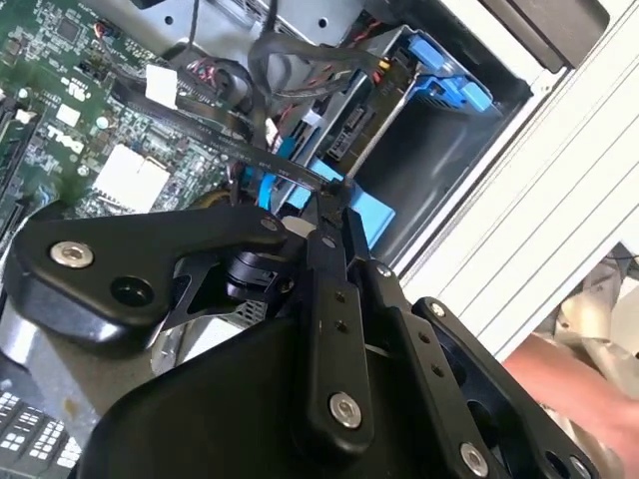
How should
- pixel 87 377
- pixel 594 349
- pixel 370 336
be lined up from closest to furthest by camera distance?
pixel 87 377
pixel 370 336
pixel 594 349

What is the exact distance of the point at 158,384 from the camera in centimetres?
6.2

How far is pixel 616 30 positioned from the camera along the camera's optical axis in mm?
343

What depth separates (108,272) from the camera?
0.227 ft

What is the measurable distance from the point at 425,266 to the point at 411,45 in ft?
0.880

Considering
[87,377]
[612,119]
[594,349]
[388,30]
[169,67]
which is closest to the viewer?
[87,377]

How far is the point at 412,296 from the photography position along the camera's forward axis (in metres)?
0.421

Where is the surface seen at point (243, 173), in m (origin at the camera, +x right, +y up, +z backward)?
(-0.049, 0.042, -0.254)

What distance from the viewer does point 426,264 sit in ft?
1.341

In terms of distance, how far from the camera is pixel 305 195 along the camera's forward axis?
198mm

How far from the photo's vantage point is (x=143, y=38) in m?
0.288

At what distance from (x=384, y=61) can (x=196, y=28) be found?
0.595 ft

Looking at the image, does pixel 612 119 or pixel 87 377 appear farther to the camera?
pixel 612 119

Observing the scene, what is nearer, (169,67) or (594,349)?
(169,67)

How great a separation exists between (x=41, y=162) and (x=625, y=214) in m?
0.555

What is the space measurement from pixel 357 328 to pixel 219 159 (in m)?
0.257

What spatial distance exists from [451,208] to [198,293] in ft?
0.470

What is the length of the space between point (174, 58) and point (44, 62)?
3.47 inches

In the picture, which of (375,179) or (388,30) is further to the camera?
(375,179)

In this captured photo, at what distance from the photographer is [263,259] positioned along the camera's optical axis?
0.104 meters

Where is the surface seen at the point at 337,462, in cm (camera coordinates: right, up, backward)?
(0.3, -3.4, -6.0)

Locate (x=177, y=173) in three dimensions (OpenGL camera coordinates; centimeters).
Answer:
(-11.4, 5.3, -31.6)

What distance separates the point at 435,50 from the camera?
17.7 centimetres
